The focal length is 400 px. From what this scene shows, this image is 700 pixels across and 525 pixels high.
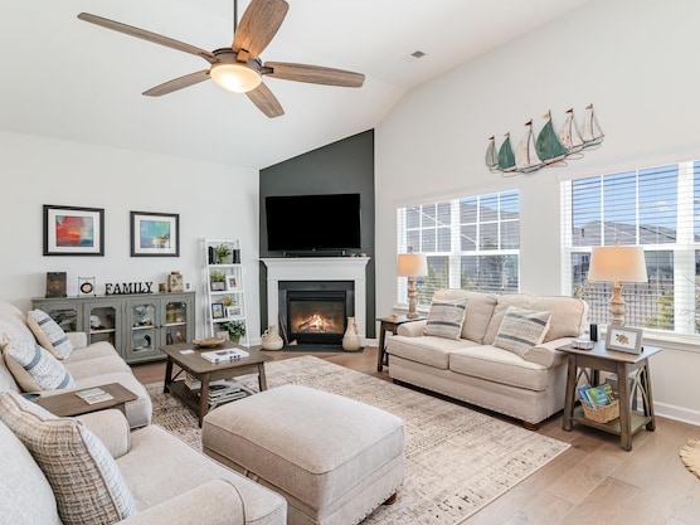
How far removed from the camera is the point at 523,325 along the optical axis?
3.45 m

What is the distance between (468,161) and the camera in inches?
186

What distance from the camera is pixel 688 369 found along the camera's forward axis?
10.3ft

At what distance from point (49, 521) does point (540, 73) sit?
4763 millimetres

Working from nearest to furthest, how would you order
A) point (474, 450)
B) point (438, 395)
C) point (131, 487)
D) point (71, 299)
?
point (131, 487) < point (474, 450) < point (438, 395) < point (71, 299)

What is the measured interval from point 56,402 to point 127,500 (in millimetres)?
1134

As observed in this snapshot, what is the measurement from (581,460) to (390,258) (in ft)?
11.6

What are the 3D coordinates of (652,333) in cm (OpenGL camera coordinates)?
(253, -59, -336)

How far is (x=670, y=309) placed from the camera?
330 centimetres

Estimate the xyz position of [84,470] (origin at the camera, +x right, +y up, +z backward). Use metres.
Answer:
(-0.70, -0.55, -1.08)

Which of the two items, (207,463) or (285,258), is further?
(285,258)

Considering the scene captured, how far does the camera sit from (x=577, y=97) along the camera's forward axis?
12.4 feet

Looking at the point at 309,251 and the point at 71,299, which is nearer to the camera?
the point at 71,299

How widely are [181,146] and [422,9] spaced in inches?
134

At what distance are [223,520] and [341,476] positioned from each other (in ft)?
2.31

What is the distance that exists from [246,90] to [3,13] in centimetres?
215

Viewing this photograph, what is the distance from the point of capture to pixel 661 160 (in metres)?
3.26

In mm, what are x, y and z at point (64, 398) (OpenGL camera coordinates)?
(-1427, -680, -2036)

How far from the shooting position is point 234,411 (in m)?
2.12

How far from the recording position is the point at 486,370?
324 centimetres

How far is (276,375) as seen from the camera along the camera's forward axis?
173 inches

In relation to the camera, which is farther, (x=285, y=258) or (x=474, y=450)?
(x=285, y=258)

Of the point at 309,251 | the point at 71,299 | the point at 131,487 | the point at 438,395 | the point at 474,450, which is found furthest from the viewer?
the point at 309,251
